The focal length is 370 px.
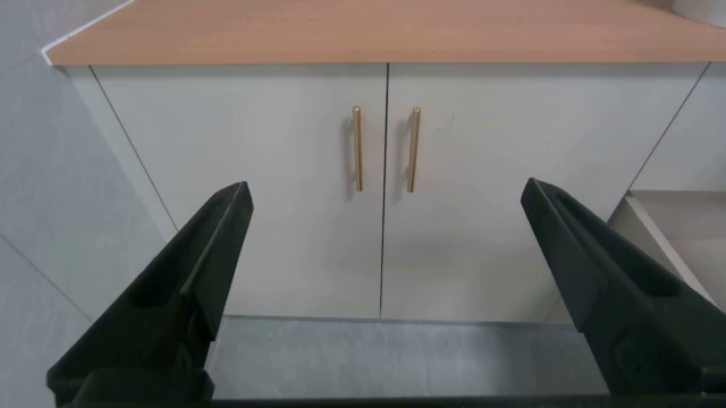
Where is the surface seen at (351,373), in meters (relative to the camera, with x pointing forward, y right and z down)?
(0.930, -0.026, 0.415)

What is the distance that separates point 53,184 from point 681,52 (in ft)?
2.608

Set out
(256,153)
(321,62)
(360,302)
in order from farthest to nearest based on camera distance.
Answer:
(360,302) → (256,153) → (321,62)

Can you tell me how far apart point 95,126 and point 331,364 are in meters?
0.729

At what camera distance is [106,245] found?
0.576 m

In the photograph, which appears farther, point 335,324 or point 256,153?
point 335,324

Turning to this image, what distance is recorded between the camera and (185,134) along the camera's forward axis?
55.0 cm

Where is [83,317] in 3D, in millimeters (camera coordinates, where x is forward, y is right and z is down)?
(537, -406, 160)

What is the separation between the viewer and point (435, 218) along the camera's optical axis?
2.144 ft

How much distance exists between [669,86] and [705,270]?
1.489ft

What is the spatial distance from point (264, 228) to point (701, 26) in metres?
0.713

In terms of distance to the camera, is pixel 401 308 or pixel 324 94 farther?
pixel 401 308

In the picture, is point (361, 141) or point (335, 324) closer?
point (361, 141)

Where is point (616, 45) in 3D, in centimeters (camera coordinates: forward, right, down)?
(43.8, 30.5, -19.4)

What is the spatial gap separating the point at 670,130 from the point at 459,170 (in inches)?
11.42

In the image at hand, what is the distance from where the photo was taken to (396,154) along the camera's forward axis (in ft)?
1.833

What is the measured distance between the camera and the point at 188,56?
45.6 cm

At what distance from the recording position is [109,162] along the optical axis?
576 mm

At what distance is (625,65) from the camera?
44.3 centimetres

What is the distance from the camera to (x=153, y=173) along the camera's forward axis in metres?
0.608

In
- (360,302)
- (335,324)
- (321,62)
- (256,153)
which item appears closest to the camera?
(321,62)

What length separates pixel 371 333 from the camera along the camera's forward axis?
3.271 ft

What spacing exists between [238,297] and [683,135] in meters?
0.874
